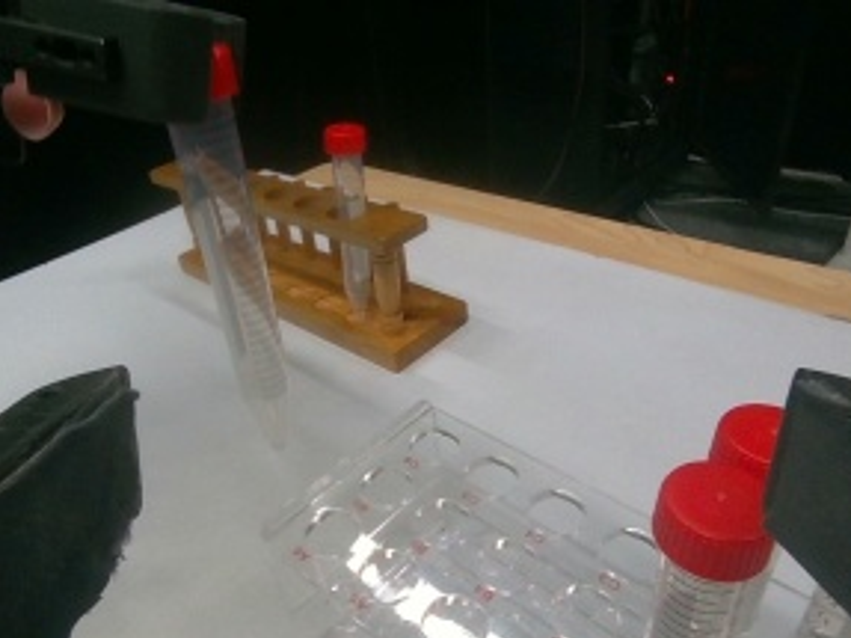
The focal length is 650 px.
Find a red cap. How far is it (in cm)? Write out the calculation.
Position in the image: (710, 535)
Edge pixels: (713, 464), (713, 580)
Apparent size = 580 - 464 = 116 px
Real size ≈ 2.2 cm
Distance = focal length × real size / apparent size = 650 × 2.2 / 116 = 12.3 cm
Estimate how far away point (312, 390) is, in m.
0.372
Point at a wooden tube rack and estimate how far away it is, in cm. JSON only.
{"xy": [413, 319], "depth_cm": 39.3}
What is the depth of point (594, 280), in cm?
43.3
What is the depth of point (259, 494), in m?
0.310
